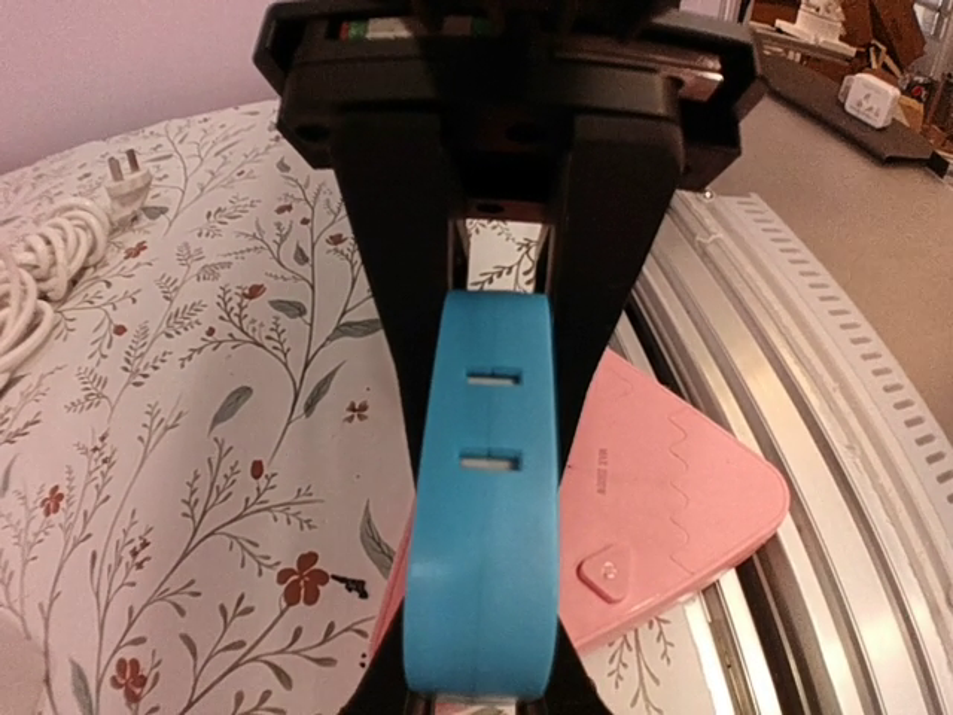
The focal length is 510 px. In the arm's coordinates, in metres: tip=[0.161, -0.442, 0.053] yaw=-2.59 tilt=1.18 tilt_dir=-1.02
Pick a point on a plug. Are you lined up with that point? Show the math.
Plug: at (127, 189)
Going straight down, the gripper lands at: (473, 613)
Error right in the image ≈ -0.235 m
Error up in the image ≈ 0.246 m
Image right, in the arm's axes = (cos(yaw), sin(yaw)) = (cos(-2.59), sin(-2.59)) = (-0.852, -0.524)
Image up, in the arm's axes = (-sin(yaw), cos(yaw)) = (0.524, -0.852)
Move = error right * image right + error up * image up = -0.235 * (-0.852, -0.524) + 0.246 * (0.524, -0.852) = (0.329, -0.086) m
Goal = tip + move = (0.161, -0.442) + (0.329, -0.086) = (0.490, -0.528) m
Length of the move = sqrt(0.329^2 + (-0.086)^2) = 0.340 m
Lined up (within 0.02 m)? 0.340 >= 0.02, so no
